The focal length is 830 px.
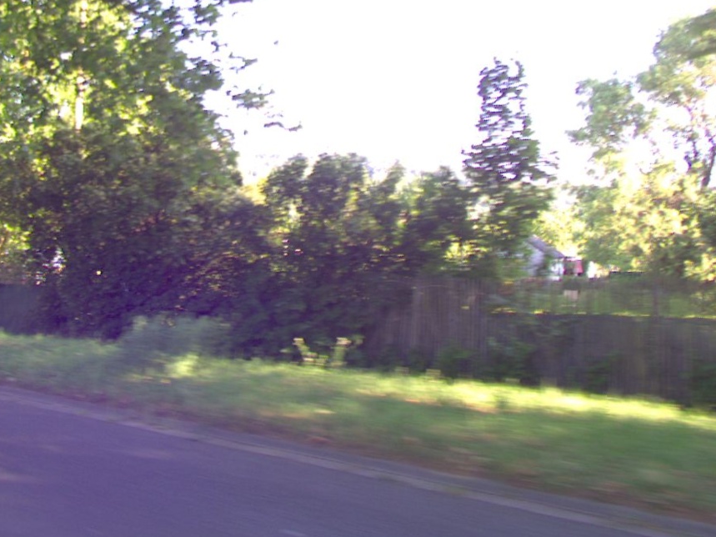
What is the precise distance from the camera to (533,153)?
47.8 feet

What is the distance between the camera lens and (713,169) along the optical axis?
143ft

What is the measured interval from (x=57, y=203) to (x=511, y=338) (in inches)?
380

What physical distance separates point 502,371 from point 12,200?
1136 centimetres

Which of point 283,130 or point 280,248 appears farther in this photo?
point 280,248

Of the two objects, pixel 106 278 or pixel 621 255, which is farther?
pixel 621 255

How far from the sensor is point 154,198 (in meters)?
15.0

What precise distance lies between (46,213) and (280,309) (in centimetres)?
623

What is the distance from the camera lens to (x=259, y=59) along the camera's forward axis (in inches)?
478

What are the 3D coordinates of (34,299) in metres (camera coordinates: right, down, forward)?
(-8.50, 0.83, 20.93)

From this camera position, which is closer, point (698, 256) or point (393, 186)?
point (393, 186)

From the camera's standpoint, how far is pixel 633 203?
3955cm

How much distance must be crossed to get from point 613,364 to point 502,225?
3240 millimetres

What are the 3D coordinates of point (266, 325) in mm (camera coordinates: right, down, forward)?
(-1727, 1037, 15548)

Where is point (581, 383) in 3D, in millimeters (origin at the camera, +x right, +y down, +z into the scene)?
(3250, 1655, 13294)

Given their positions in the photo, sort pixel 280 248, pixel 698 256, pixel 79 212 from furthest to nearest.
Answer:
pixel 698 256 → pixel 79 212 → pixel 280 248

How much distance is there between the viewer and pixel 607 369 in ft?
43.8

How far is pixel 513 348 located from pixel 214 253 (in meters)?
5.69

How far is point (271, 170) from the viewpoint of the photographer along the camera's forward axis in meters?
16.3

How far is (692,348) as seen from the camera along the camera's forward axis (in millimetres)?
12839

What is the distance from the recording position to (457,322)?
14723 millimetres

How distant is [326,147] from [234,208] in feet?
7.36

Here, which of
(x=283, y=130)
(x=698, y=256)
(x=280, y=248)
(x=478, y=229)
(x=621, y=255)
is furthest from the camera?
(x=621, y=255)
